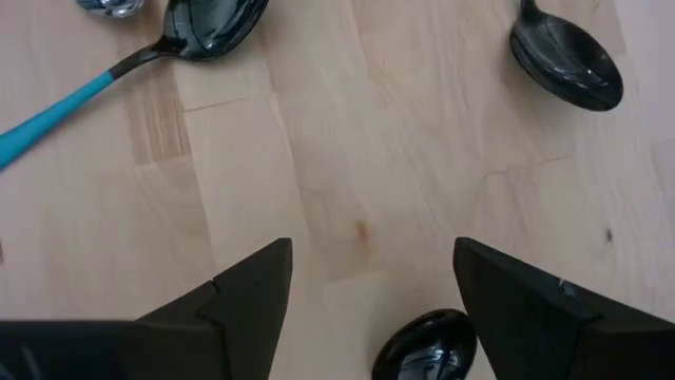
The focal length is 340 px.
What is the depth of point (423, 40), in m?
0.17
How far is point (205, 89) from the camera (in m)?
0.17
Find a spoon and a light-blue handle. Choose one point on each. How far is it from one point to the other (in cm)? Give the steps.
Spoon: at (563, 58), depth ≈ 15.3 cm
Light-blue handle: at (19, 137), depth ≈ 15.6 cm
Offset across the image ≈ 25.2 cm
Depth offset = 15.6 - 15.3 = 0.3 cm
Total distance = √(offset across the image² + depth offset²) = √(25.2² + 0.3²) = 25.2 cm
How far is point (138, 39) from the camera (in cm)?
16.4
